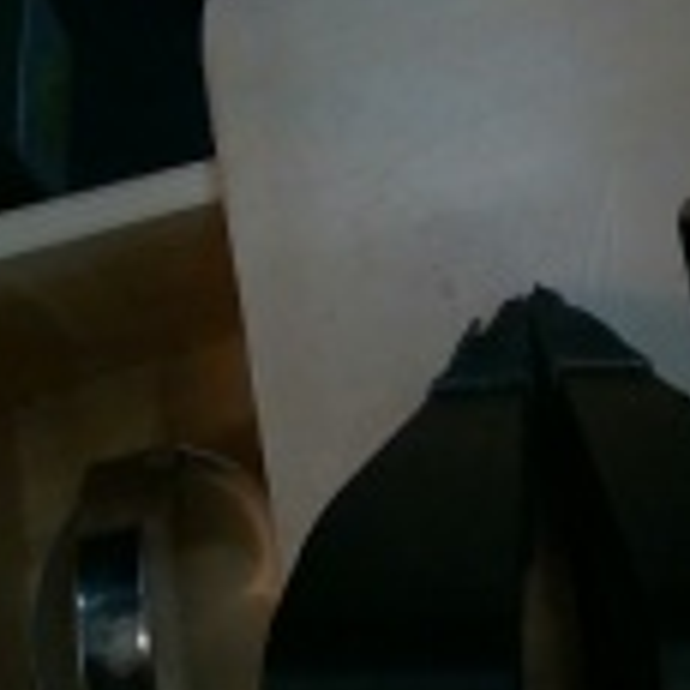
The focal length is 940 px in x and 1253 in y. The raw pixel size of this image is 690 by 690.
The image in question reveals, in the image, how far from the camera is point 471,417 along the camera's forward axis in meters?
0.107

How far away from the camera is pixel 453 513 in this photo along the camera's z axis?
0.089m

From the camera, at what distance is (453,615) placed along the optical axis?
0.250ft

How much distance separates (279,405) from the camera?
0.142 m

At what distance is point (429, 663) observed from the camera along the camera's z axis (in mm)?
73
